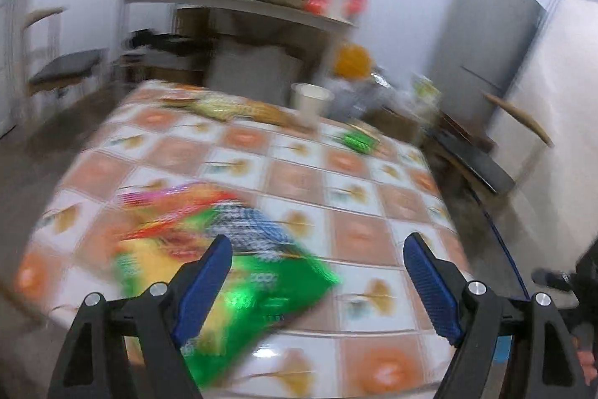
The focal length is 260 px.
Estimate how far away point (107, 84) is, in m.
1.299
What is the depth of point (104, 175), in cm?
28.3
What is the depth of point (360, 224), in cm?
37.4
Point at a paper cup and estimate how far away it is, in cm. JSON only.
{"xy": [311, 100], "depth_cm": 53.4}
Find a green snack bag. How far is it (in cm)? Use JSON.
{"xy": [274, 279], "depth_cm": 20.1}
